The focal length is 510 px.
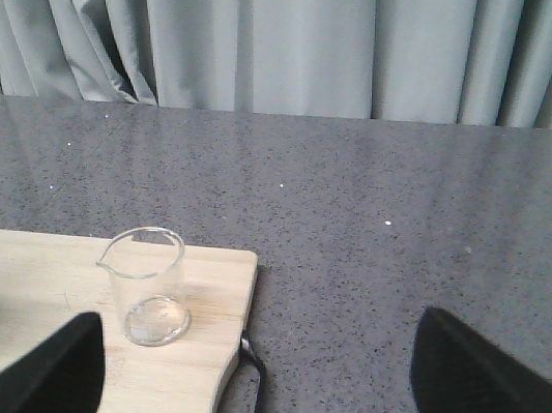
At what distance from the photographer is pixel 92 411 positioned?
103 mm

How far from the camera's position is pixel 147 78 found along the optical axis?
0.690m

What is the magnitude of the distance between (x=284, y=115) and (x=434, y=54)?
20.1 cm

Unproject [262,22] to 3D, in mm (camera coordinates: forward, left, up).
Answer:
(644, 17, 233)

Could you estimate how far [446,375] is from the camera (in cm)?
9.9

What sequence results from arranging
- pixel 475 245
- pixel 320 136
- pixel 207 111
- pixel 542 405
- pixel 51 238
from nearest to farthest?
pixel 542 405
pixel 51 238
pixel 475 245
pixel 320 136
pixel 207 111

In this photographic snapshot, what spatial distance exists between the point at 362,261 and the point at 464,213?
131 mm

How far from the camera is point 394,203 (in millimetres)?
503

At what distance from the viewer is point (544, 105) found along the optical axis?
2.189 ft

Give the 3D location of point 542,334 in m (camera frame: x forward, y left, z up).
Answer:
(0.360, -0.185, -0.090)

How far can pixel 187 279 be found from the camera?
0.374 metres

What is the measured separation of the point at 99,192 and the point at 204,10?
0.286m

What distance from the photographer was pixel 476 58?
629 millimetres

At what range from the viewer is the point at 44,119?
65.5 cm

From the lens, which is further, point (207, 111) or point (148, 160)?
point (207, 111)

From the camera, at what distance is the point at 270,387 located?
1.039 feet

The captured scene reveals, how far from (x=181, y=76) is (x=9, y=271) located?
0.381 meters

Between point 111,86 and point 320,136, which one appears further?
point 111,86

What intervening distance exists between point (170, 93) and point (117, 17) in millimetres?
114

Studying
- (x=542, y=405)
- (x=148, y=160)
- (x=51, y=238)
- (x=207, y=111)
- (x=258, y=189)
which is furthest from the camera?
(x=207, y=111)

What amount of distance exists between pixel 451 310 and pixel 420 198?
0.159 m

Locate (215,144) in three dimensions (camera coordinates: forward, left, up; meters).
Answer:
(0.609, 0.072, 0.075)
